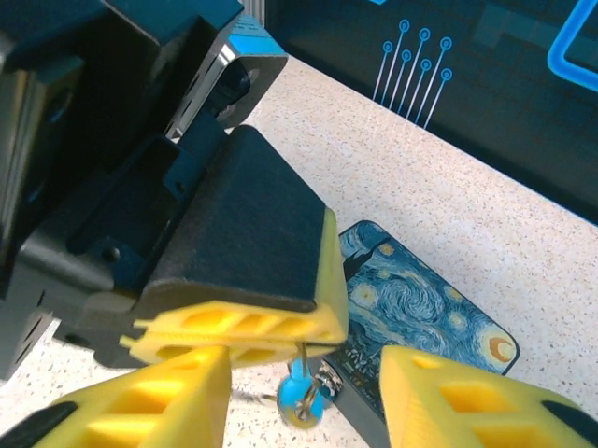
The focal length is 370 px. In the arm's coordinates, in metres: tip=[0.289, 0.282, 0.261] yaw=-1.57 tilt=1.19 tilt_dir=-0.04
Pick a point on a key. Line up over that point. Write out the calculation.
Key: pixel (303, 357)
Going straight down, the gripper lands: below the image
Error right in the image ≈ 0.001 m
Error up in the image ≈ 0.008 m
Image right, in the arm's axes = (cos(yaw), sin(yaw)) = (cos(-1.57), sin(-1.57)) = (0.001, -1.000)
Image up, in the arm's axes = (-sin(yaw), cos(yaw)) = (1.000, 0.001)
Move = error right · image right + error up · image up = 0.001 · (0.001, -1.000) + 0.008 · (1.000, 0.001) = (0.008, -0.001) m
Target = tip + move = (0.289, 0.282) + (0.008, -0.001) = (0.297, 0.281) m
Distance to move = √(0.008² + (-0.001)²) = 0.008 m
Lined up to begin with (within 0.02 m)? 0.008 < 0.02, so yes
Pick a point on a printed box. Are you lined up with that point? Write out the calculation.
Printed box: pixel (420, 313)
Going straight down, the gripper lands: below the image
Error right in the image ≈ 0.111 m
Error up in the image ≈ 0.110 m
Image right, in the arm's axes = (cos(yaw), sin(yaw)) = (cos(-1.57), sin(-1.57)) = (0.001, -1.000)
Image up, in the arm's axes = (-sin(yaw), cos(yaw)) = (1.000, 0.001)
Move = error right · image right + error up · image up = 0.111 · (0.001, -1.000) + 0.110 · (1.000, 0.001) = (0.110, -0.111) m
Target = tip + move = (0.289, 0.282) + (0.110, -0.111) = (0.399, 0.171) m
Distance to move = √(0.110² + (-0.111)²) = 0.156 m
Lined up (within 0.02 m)? 0.156 ≥ 0.02, so no
